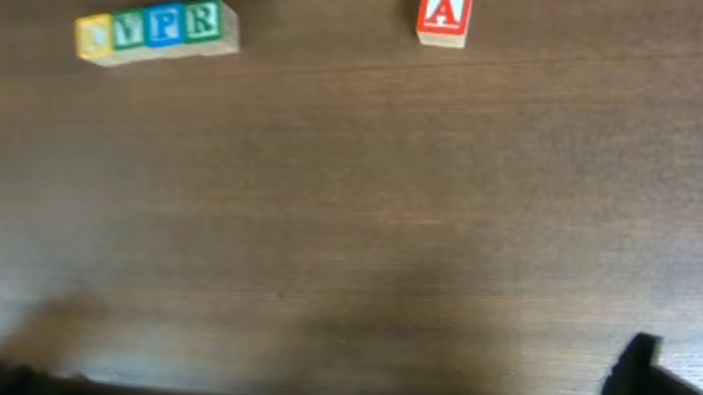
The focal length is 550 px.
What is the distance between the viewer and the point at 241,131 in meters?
0.408

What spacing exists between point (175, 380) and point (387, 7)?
32.5 centimetres

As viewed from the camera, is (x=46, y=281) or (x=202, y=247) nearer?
(x=202, y=247)

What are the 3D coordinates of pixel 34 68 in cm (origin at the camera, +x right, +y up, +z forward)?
(-27.2, 11.2, 44.4)

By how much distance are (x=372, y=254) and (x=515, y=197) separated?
0.339ft

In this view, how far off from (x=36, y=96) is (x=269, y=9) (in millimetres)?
220

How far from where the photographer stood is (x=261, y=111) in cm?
40.5

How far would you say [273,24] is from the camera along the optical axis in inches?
15.85

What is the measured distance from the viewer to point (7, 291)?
17.75 inches

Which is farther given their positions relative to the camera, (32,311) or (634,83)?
(32,311)

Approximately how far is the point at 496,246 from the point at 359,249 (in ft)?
0.306

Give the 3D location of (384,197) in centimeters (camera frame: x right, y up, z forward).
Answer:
(2.2, 0.0, 38.8)

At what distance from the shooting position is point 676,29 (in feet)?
1.159

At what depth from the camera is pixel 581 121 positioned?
1.194ft

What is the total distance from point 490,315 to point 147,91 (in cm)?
30.7

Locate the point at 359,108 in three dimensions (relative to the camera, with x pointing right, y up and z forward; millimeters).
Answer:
(4, 63, 391)

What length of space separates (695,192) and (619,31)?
0.110 metres

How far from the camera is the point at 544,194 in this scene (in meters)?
0.369

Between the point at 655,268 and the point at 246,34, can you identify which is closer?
the point at 655,268

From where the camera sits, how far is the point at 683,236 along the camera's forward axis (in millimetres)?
354

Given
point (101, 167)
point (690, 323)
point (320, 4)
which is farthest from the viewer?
point (101, 167)

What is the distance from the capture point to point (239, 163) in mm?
409

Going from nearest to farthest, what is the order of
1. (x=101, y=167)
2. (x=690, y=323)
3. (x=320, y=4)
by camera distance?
(x=690, y=323), (x=320, y=4), (x=101, y=167)
